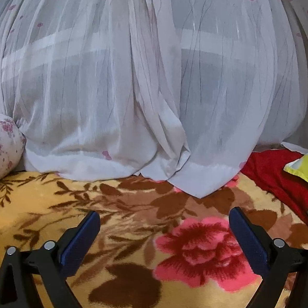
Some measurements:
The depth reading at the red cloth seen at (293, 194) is 27.7 cm.
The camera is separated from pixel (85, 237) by 8.4 cm.
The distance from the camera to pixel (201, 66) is 40.8 cm.
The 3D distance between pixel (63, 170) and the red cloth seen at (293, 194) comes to 67.4 cm.
